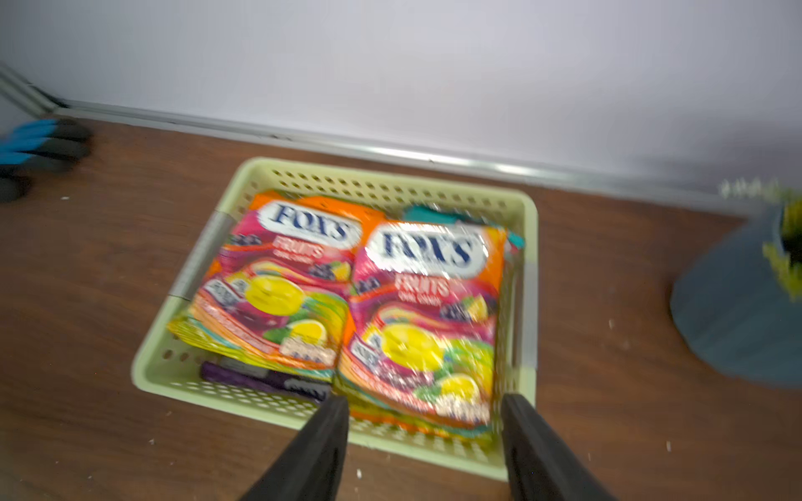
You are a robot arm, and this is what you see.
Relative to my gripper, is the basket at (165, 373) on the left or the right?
left
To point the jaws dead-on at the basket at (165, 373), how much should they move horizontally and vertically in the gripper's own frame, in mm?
left by 205mm, down by 101mm
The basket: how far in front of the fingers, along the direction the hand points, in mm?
~103mm
